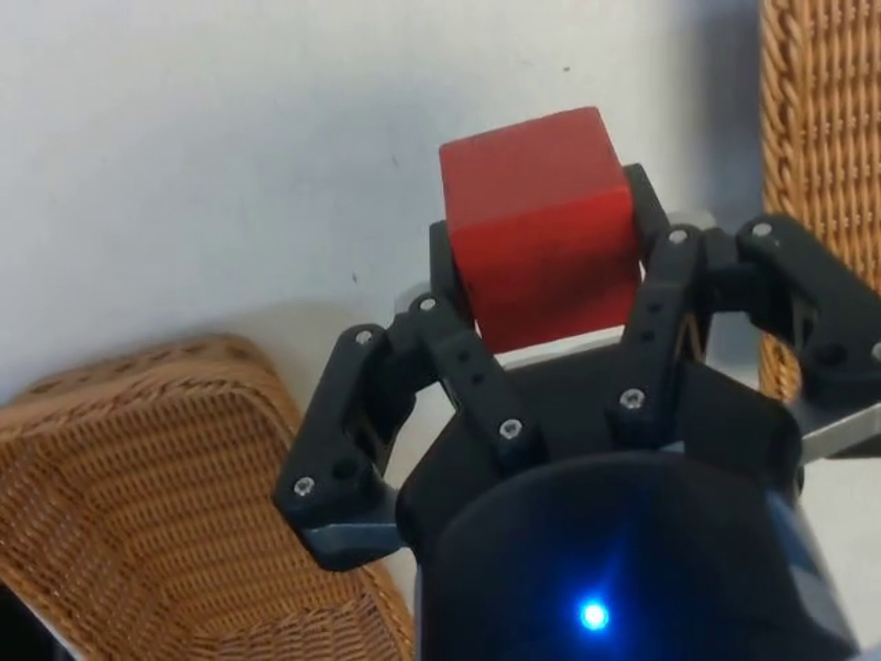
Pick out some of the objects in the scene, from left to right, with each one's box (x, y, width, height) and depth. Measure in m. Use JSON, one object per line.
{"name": "brown wicker basket", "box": [0, 337, 412, 324], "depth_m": 0.519}
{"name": "brown wicker basket", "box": [760, 0, 121, 398], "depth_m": 0.358}

